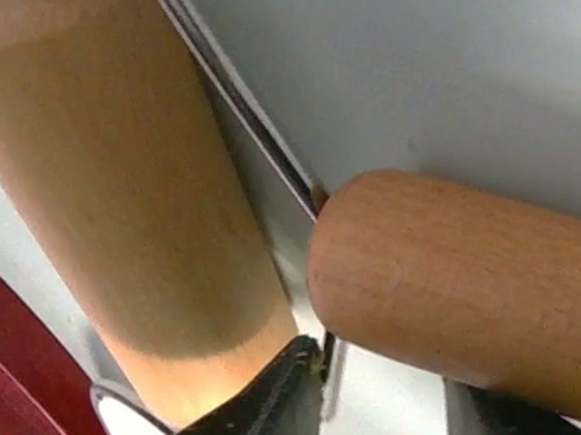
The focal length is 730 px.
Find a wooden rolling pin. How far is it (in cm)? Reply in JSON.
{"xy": [54, 58], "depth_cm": 10.8}
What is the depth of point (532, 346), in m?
0.097
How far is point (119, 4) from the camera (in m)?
0.112
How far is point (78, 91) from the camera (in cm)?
11.2
